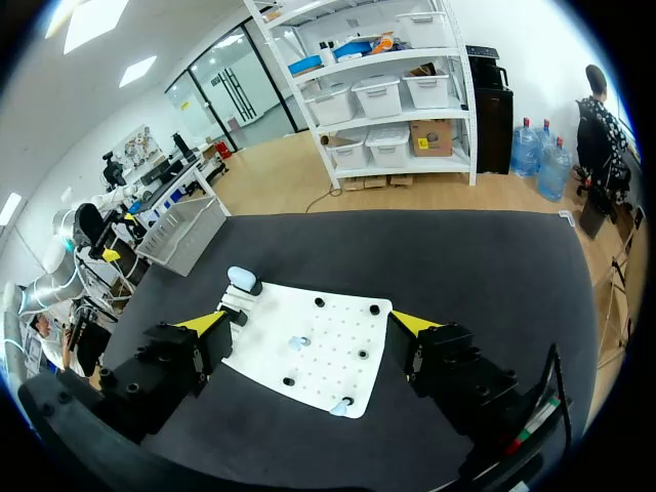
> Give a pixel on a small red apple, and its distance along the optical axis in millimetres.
The camera can't see the small red apple from here.
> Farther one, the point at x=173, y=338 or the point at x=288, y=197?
The point at x=288, y=197.
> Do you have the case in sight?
Yes.
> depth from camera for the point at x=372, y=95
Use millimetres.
1080 mm.
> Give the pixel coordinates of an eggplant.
I don't see any eggplant in this image.
